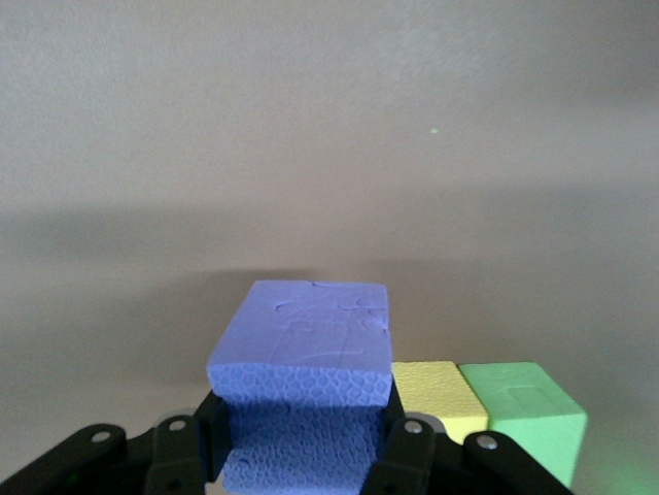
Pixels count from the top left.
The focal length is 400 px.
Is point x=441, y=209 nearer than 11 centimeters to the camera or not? No.
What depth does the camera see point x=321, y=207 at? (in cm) About 24.6 centimeters.
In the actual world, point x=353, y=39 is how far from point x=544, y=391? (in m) 0.248 meters or so.
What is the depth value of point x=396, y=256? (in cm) 25.9 centimeters.
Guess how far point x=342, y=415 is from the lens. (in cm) Around 12.7 centimeters.
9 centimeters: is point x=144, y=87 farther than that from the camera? Yes.
